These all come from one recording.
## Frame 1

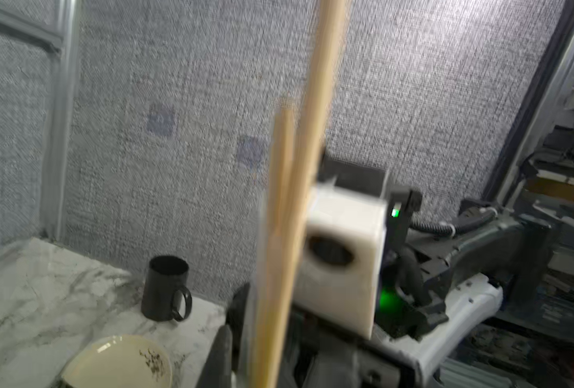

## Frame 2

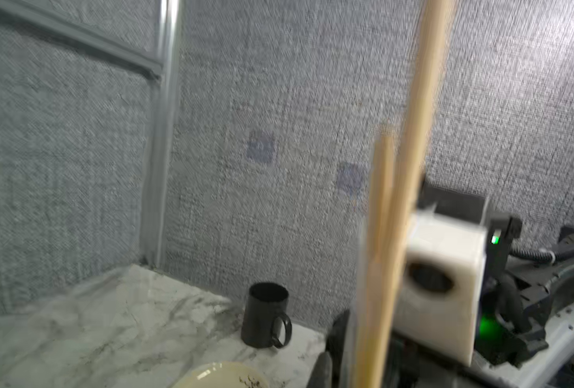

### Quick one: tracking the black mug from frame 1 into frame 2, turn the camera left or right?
right

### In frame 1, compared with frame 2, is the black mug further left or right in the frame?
left

